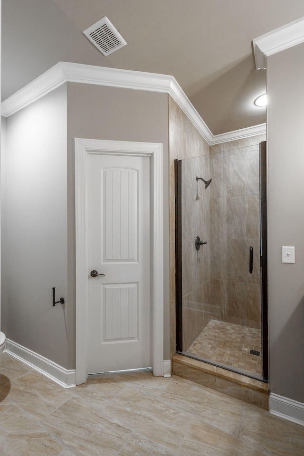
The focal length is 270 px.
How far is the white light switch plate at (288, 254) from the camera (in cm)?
189.9
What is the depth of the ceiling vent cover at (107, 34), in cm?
190.3
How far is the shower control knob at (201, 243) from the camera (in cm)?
262.1
